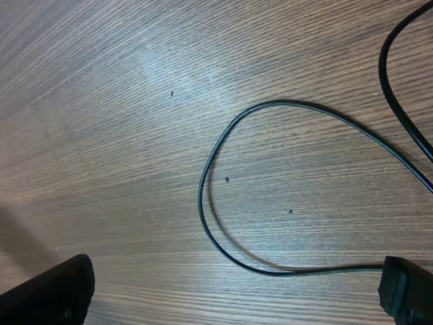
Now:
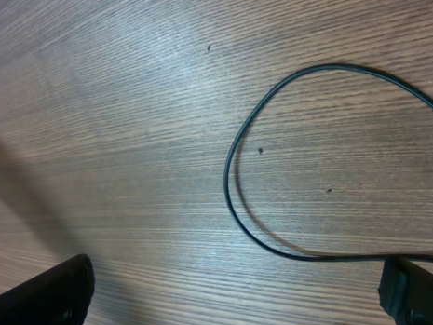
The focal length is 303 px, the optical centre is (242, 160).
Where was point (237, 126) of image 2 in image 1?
[205, 159]
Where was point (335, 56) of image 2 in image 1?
[277, 93]
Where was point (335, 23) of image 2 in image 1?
[272, 66]
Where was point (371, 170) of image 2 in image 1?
[323, 191]
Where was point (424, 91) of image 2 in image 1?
[355, 119]
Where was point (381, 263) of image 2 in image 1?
[348, 273]
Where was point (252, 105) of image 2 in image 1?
[215, 140]
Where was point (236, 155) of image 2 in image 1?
[207, 184]
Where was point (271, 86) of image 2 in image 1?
[227, 122]
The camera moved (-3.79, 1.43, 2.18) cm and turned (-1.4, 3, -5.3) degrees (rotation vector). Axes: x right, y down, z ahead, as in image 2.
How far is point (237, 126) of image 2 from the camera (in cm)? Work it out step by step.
Match in image 1: (205, 159)
Lens distortion: small
Without the rotation = (205, 159) rotated by (1.4, -3, 5.3) degrees = (189, 147)
Parallax in x = 189 - 237 = -48 px
Pixels from centre = 189 - 242 = -53 px
Depth = (focal length * move right - pixels from centre * move ahead) / parallax = (303 * (-3.79) - (-53) * 2.18) / (-48) = (-1148.37 - (-115.54)) / (-48) = -1032.83 / (-48) = 21.5 cm
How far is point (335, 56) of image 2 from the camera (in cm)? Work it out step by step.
Match in image 1: (277, 93)
Lens distortion: small
Without the rotation = (277, 93) rotated by (1.4, -3, 5.3) degrees = (268, 88)
Parallax in x = 268 - 335 = -67 px
Pixels from centre = 268 - 242 = 26 px
Depth = (focal length * move right - pixels from centre * move ahead) / parallax = (303 * (-3.79) - 26 * 2.18) / (-67) = (-1148.37 - 56.68) / (-67) = -1205.05 / (-67) = 18.0 cm
